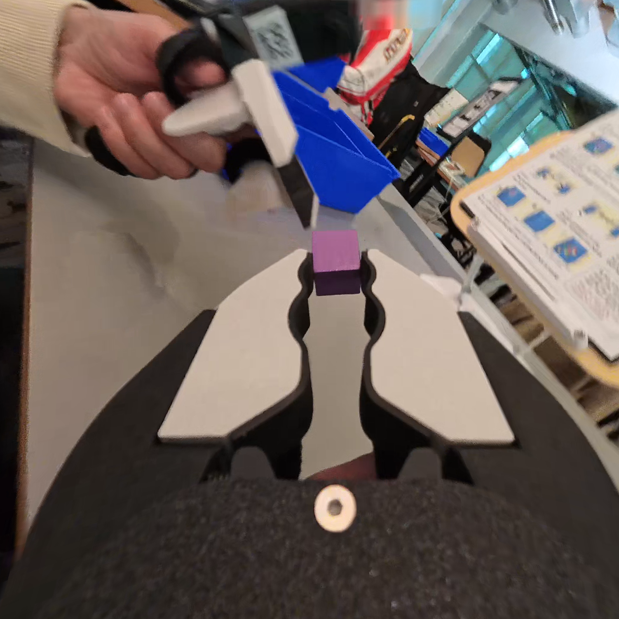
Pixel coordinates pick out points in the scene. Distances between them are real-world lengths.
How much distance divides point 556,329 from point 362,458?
29.8cm

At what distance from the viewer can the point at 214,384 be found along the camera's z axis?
0.251ft

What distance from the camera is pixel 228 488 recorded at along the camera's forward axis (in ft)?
0.18

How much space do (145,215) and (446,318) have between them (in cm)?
28.6

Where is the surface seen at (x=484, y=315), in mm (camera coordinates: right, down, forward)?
(330, 7, 599)

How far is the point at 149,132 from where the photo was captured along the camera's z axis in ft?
0.66

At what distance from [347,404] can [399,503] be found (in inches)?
9.43

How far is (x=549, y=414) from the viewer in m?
0.07

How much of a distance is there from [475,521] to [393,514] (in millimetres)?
12

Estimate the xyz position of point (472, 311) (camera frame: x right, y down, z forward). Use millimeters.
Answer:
(292, 1, 572)

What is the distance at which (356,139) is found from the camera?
0.58 metres

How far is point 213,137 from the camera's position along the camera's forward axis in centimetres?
21.0

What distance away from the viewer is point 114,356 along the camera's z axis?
0.692ft

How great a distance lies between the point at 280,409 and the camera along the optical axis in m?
0.07

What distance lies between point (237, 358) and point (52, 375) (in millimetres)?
157

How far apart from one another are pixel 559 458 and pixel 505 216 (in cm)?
48.5

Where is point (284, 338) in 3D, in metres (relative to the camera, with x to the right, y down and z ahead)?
(-0.006, 0.007, 0.087)

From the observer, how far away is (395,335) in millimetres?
85
